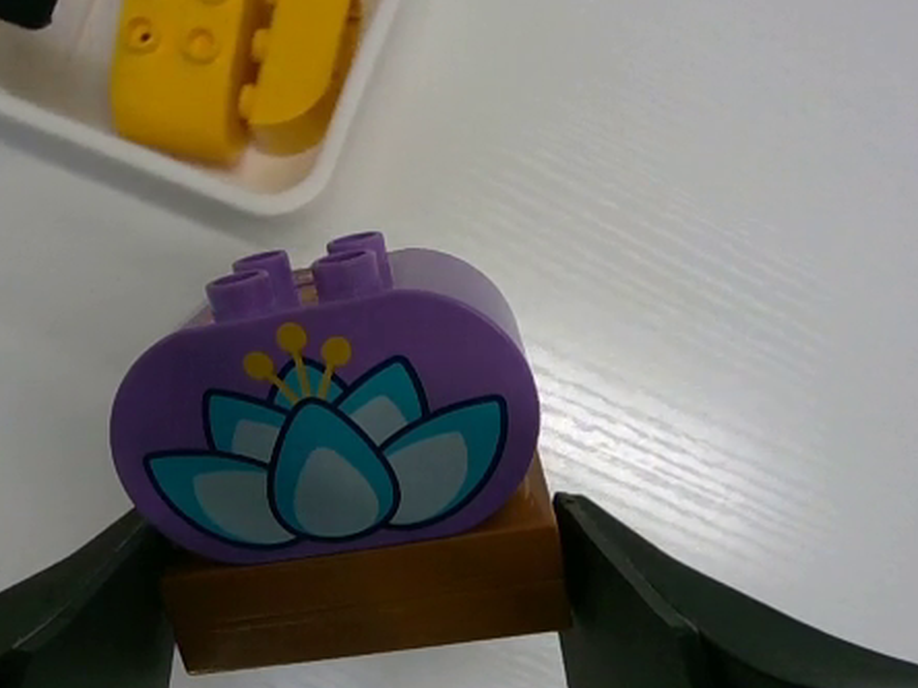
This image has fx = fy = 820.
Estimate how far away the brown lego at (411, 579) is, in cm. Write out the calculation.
Real size ≈ 6.2 cm
Opposite edges: (179, 640), (559, 541)
Size in the image = sqrt((559 - 179)^2 + (640 - 541)^2) = 393 px
Depth = focal length * real size / size in the image = 820 * 6.2 / 393 = 12.9 cm
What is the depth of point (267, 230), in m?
0.25
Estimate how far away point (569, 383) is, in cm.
24.8
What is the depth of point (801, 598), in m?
0.25
